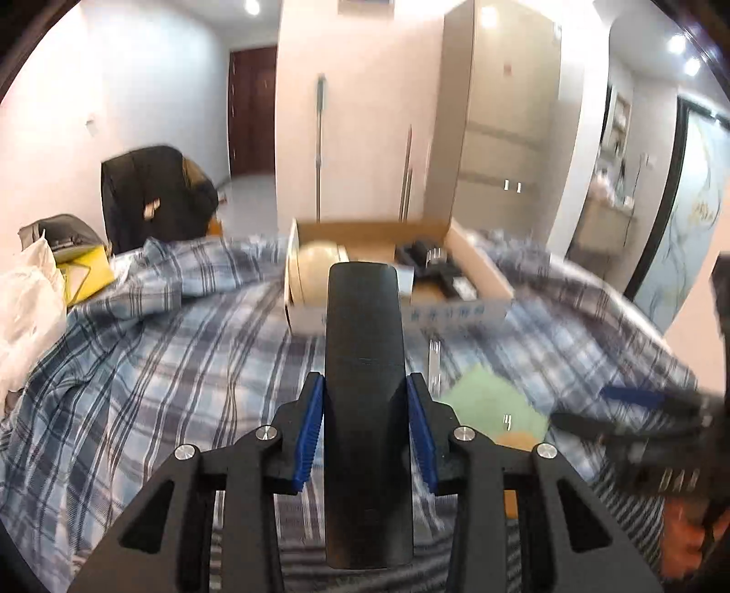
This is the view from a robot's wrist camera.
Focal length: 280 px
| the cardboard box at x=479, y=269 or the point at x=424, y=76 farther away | point at x=424, y=76 |
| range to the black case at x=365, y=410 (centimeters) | 10.3 |
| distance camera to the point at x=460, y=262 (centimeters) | 39.1 |
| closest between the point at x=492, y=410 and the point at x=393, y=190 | point at x=492, y=410 |
